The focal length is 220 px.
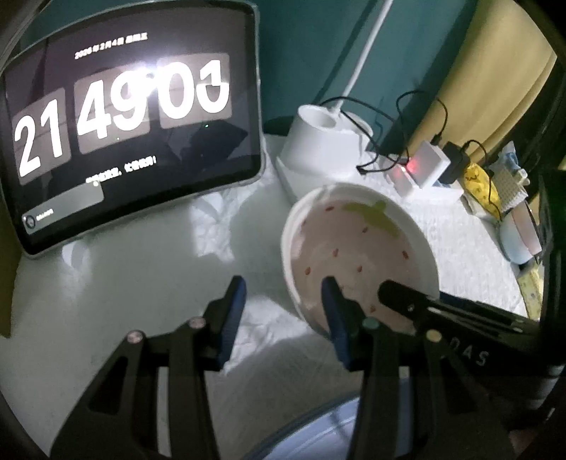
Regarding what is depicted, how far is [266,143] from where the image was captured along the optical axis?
0.814 feet

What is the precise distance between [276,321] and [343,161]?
169mm

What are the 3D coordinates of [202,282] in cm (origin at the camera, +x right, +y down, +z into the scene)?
(-5.6, 3.9, 14.5)

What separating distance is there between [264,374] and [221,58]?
23.5cm

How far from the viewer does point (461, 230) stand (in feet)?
0.894

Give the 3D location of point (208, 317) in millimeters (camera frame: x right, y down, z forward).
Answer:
(-31, 37, 82)

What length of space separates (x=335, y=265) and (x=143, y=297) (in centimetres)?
15.1

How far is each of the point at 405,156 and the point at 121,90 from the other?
14.65 inches

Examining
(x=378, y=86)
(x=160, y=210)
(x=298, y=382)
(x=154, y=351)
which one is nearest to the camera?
(x=154, y=351)

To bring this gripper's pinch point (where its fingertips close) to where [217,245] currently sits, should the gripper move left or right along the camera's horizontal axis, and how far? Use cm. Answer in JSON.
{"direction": "left", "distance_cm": 5.0}

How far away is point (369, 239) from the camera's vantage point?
7.03 inches

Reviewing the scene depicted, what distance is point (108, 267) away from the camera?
127 millimetres

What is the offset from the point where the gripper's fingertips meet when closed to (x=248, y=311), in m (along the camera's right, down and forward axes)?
(-0.023, 0.023, 0.013)

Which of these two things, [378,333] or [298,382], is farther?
[298,382]

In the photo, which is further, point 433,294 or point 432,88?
point 432,88

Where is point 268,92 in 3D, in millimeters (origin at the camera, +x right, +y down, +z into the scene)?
(-15, -157, 216)

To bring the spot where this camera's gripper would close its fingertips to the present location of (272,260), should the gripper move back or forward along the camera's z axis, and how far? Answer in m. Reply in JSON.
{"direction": "forward", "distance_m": 0.040}

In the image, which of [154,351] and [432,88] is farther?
[432,88]

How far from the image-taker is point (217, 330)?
0.240ft

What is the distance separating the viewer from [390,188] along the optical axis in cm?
27.5

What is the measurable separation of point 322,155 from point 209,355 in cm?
19.2

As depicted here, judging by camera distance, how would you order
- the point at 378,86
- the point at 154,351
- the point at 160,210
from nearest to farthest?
1. the point at 154,351
2. the point at 160,210
3. the point at 378,86

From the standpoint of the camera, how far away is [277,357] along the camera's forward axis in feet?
0.424

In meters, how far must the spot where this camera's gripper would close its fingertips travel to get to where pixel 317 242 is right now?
0.054

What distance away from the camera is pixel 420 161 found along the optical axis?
0.245 metres

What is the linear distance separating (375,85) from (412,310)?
0.248 m

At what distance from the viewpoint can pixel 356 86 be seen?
20.0cm
